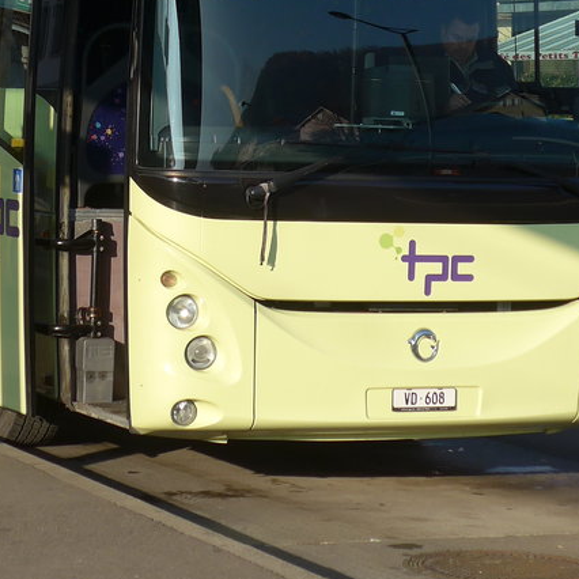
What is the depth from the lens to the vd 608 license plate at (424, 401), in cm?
1113.0
